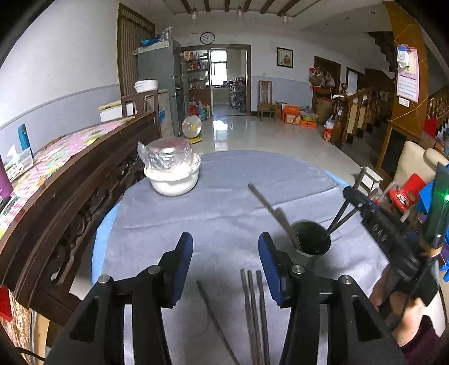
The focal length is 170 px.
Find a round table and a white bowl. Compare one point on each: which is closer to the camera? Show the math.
Round table: at (281, 174), depth ≈ 61.4 cm
White bowl: at (173, 174), depth ≈ 45.4 cm
Comparison: 45.4 < 61.4
Closer: white bowl
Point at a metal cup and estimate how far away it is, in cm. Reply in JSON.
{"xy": [310, 243], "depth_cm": 29.2}
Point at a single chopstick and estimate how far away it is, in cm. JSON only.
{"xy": [212, 315], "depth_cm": 24.2}
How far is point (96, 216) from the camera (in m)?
0.417
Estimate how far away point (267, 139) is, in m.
2.781
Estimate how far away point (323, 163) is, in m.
2.105
